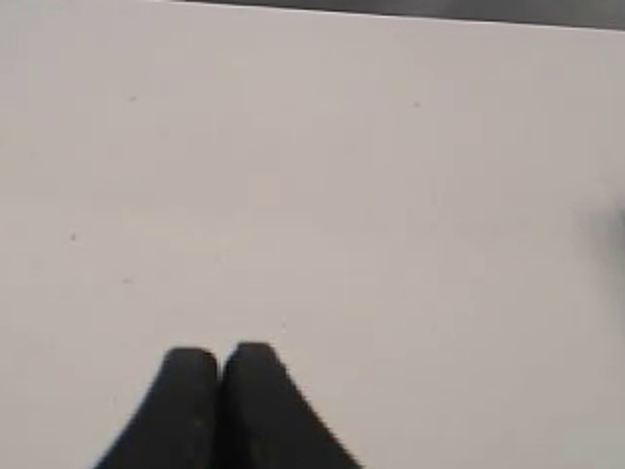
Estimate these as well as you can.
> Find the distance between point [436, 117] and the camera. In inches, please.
The depth is 22 in.
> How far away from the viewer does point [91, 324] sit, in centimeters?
The depth is 39 cm.
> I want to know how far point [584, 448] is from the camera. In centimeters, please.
Looks like 37 cm.
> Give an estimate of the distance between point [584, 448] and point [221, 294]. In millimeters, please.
About 152 mm apart.
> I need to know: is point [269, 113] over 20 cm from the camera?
yes
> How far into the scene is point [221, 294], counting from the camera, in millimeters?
Estimated at 413 mm.
